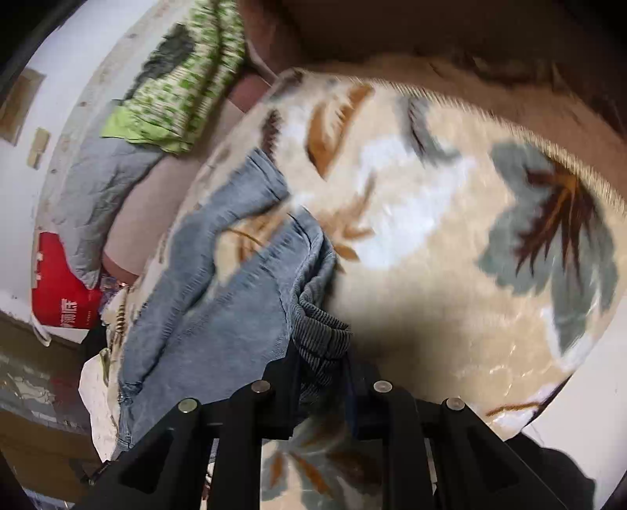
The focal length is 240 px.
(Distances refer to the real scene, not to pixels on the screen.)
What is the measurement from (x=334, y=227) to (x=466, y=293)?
119mm

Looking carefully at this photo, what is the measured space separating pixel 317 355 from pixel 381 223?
4.36 inches

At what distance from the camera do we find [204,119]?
443 mm

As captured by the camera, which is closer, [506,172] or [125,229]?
[506,172]

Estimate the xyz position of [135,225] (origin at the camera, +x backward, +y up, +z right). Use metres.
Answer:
(-0.561, 0.152, -0.551)

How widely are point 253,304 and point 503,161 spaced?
9.32 inches

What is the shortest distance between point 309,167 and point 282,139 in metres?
0.116

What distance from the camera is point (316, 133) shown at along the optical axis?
0.271m

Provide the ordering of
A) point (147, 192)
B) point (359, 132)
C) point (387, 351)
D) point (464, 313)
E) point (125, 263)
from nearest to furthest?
point (464, 313), point (387, 351), point (359, 132), point (147, 192), point (125, 263)

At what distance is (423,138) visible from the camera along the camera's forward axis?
0.172 metres

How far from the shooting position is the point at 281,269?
20.0 centimetres

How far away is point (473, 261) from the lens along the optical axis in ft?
0.405

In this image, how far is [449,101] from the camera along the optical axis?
0.162 meters

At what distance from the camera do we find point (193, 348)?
25.2 cm

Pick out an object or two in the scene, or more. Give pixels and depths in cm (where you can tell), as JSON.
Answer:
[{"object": "blanket", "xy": [451, 243], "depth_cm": 13.5}, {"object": "green-patterned cloth", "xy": [183, 86]}]

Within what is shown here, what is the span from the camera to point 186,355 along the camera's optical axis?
257 mm

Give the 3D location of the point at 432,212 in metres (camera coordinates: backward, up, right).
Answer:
(-0.149, 0.043, 0.079)

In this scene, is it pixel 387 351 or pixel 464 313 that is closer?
pixel 464 313
